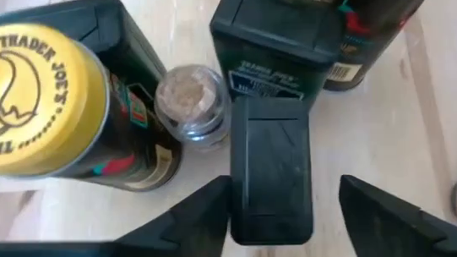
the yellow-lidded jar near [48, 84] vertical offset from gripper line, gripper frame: up by 4.4 cm
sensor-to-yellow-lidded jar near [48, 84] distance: 8.1 cm
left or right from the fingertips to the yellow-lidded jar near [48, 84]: left
